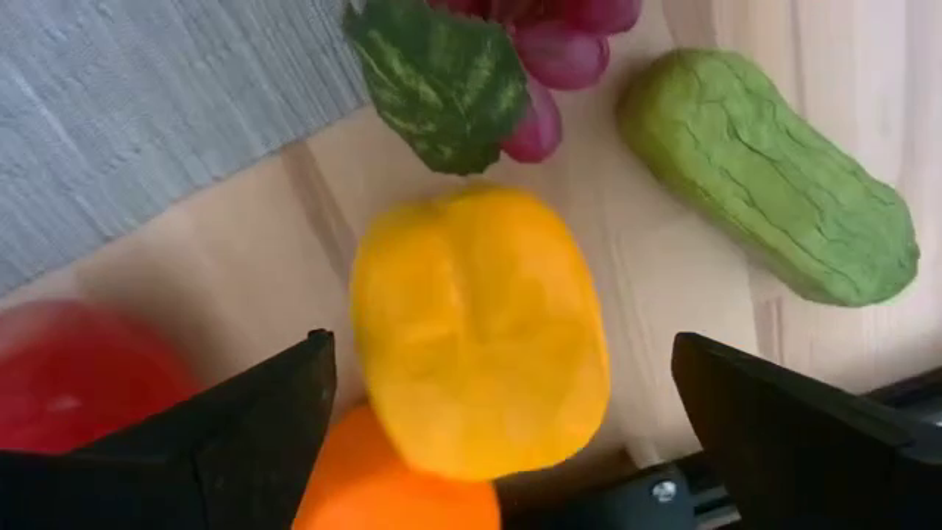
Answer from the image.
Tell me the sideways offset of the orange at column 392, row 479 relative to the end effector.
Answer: 3.4 centimetres to the left
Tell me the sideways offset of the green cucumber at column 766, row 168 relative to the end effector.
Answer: 7.5 centimetres to the right
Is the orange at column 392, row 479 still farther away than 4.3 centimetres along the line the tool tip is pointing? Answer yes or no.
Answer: No
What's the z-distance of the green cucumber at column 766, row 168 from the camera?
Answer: 13.6 centimetres
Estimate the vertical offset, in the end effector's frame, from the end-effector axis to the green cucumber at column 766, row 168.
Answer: 3.5 centimetres up
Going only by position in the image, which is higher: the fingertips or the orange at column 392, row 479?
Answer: The fingertips
